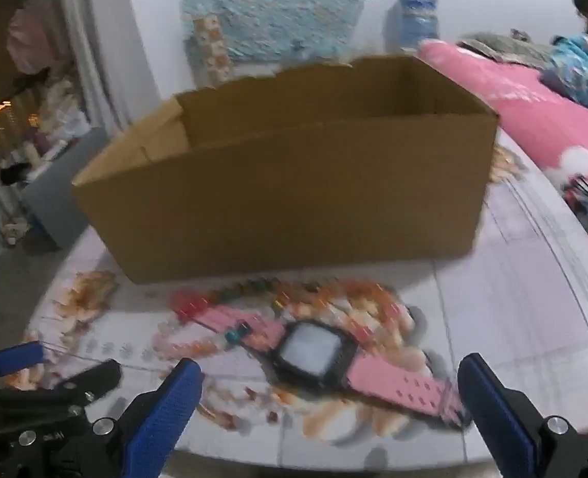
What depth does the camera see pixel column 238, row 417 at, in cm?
16.3 centimetres.

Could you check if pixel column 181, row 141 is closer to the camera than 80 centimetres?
Yes.

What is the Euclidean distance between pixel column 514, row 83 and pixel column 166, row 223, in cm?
63.7 centimetres.

